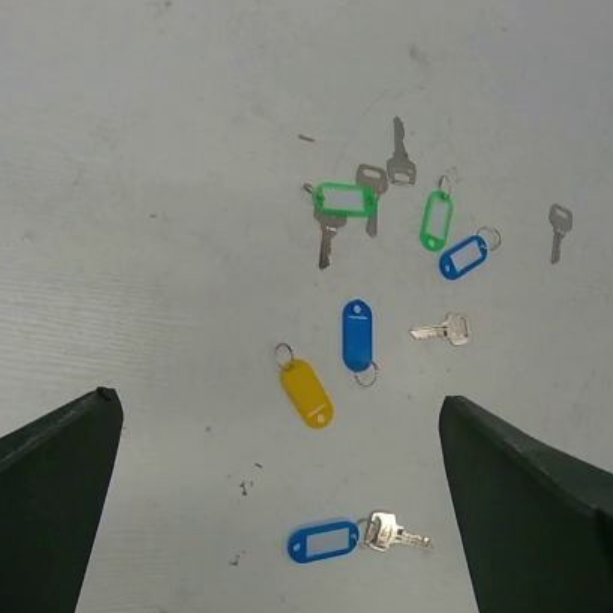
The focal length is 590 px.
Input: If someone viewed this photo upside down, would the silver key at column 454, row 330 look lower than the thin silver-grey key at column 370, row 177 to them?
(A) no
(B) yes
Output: A
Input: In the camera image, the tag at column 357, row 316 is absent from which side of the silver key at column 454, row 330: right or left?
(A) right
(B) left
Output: A
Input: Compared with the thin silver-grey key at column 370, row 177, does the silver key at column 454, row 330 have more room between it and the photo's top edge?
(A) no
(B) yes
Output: B
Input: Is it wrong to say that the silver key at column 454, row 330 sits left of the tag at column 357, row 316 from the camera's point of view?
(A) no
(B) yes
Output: B
